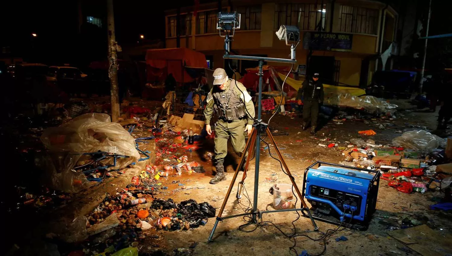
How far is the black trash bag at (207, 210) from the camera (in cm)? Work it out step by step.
Opposite edges: (199, 203), (215, 216)
Physical span ≈ 26.7 cm
Span in pixels = √((215 - 199)² + (216 - 203)²) = 21 px
Focal length ≈ 280 px
Depth = focal length · physical span / span in pixels = 280 · 26.7 / 21 = 356.0 cm
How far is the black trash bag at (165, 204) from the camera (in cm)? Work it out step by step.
Opposite edges: (150, 206), (176, 205)
Physical span ≈ 36.5 cm
Span in pixels = √((176 - 150)² + (206 - 205)²) = 26 px
Depth = focal length · physical span / span in pixels = 280 · 36.5 / 26 = 393.1 cm
